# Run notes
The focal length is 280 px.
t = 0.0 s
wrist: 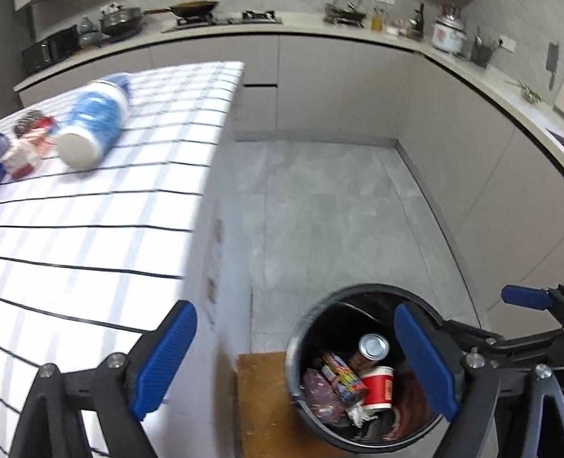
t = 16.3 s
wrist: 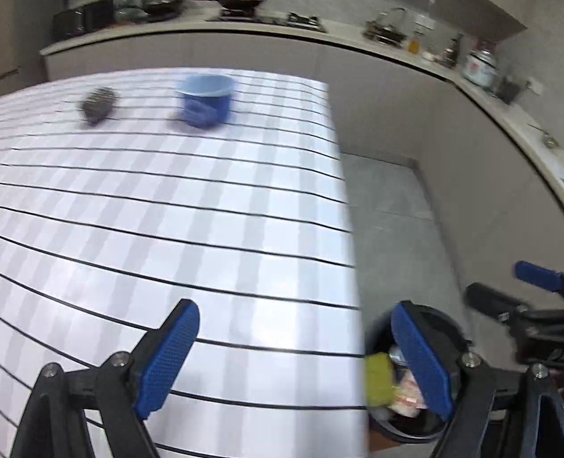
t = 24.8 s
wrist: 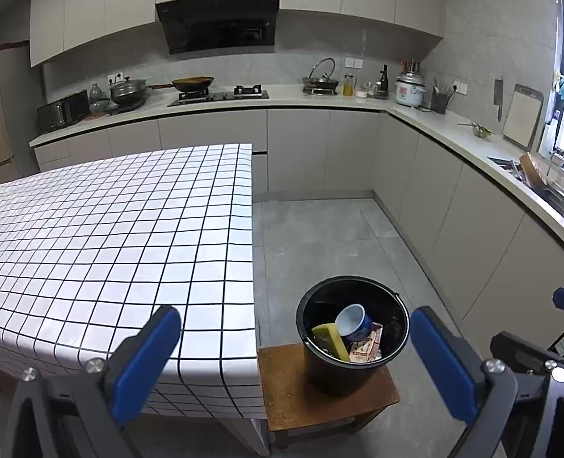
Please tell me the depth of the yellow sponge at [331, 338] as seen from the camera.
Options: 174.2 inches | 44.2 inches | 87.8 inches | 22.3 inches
22.3 inches
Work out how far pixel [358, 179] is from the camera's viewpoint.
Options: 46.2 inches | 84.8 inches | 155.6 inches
84.8 inches
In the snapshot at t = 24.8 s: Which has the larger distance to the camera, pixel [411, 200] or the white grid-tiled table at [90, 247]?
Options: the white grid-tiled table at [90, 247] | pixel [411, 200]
pixel [411, 200]
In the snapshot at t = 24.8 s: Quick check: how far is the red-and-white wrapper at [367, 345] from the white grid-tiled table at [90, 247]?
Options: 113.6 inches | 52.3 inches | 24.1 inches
24.1 inches
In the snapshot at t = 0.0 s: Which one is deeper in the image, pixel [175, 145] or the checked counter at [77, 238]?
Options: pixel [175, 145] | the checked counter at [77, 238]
pixel [175, 145]
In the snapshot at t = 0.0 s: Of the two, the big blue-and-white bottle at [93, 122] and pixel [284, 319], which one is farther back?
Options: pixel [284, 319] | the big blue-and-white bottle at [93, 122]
pixel [284, 319]
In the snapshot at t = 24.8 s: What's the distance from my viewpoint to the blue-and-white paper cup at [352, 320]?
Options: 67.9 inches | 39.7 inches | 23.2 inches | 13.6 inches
23.2 inches
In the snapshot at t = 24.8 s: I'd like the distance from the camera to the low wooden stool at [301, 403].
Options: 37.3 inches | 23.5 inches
23.5 inches
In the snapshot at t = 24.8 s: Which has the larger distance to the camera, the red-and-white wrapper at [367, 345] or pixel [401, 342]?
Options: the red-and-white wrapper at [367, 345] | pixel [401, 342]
the red-and-white wrapper at [367, 345]
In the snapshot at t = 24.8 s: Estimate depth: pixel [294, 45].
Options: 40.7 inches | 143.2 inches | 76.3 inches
76.3 inches
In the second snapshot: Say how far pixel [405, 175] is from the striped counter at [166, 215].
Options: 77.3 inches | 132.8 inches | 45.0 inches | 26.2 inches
77.3 inches
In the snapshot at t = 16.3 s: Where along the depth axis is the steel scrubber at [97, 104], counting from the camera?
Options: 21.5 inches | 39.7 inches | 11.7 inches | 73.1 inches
11.7 inches
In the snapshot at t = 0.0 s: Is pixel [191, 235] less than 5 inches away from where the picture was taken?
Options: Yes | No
No
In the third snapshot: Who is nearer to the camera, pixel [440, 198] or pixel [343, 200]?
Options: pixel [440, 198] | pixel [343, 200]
pixel [440, 198]
